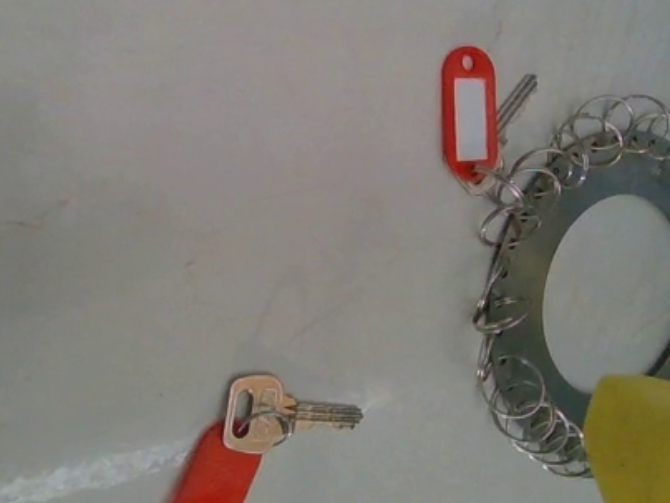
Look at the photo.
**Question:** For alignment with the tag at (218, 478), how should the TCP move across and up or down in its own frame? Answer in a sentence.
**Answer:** To center the tag at (218, 478) on the tool axis, the gripper moves 0.012 m to the left and 0.104 m down.

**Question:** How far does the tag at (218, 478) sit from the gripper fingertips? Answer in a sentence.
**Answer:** Right now, the tag at (218, 478) is 0.127 m from the gripper tips.

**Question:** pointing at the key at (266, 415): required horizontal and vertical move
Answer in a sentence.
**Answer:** The lateral and vertical move bringing the gripper in line with the key at (266, 415) is 0.003 m to the right and 0.091 m down.

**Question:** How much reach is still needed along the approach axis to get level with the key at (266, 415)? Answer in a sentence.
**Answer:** Measured along the approach axis, the fingertips are short of the key at (266, 415) by 0.085 m.

